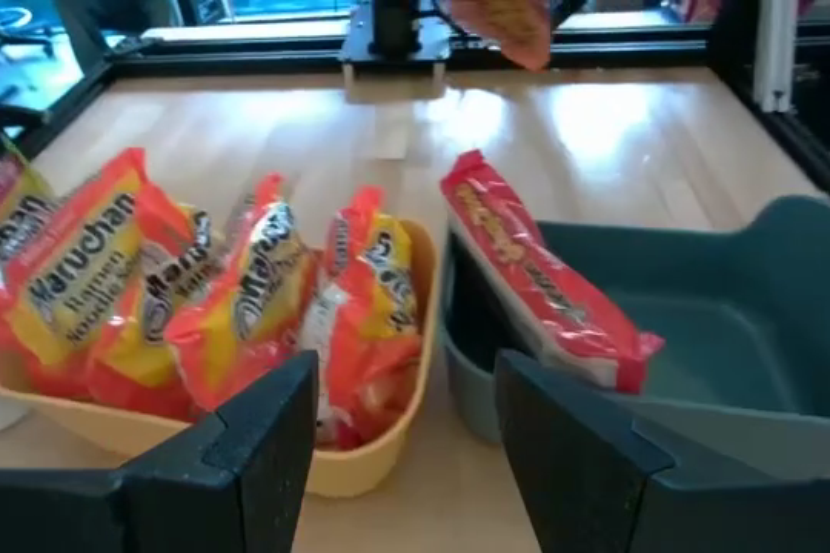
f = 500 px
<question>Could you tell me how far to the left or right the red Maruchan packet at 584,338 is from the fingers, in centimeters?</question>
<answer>Right 7cm.</answer>
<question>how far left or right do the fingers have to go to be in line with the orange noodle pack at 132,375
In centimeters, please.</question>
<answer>Left 10cm.</answer>
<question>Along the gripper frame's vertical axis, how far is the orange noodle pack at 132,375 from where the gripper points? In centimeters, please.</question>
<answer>Down 5cm.</answer>
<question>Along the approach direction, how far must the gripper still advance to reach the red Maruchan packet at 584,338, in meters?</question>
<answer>0.07m.</answer>
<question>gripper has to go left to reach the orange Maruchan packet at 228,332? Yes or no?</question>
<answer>Yes.</answer>
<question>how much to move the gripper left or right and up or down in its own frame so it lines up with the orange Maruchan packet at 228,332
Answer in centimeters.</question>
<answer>Left 6cm, down 3cm.</answer>
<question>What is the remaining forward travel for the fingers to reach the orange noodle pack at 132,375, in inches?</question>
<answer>3in.</answer>
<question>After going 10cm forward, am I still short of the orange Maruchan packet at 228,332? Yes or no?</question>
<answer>No.</answer>
